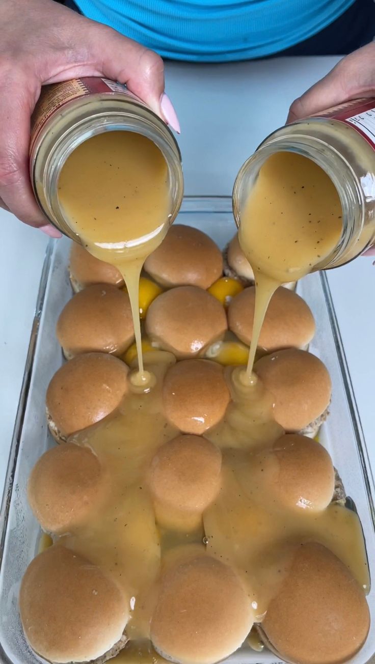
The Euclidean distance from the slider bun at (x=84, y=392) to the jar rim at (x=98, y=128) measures 208 mm.
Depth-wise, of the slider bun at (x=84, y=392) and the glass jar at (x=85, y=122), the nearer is the glass jar.
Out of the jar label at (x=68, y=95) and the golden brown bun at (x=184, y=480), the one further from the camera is the golden brown bun.
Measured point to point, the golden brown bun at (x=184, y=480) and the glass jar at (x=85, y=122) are 235 mm apart.
